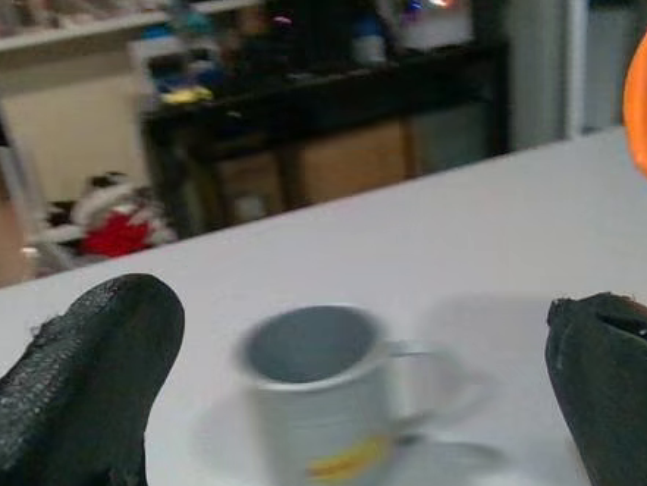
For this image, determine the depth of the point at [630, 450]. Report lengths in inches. 3 inches.
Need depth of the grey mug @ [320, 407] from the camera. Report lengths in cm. 27 centimetres.
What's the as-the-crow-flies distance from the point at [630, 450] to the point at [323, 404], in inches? 8 inches.
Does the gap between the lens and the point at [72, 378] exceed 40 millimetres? Yes.
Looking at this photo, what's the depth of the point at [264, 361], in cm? 32 centimetres.
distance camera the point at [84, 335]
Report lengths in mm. 72 millimetres.
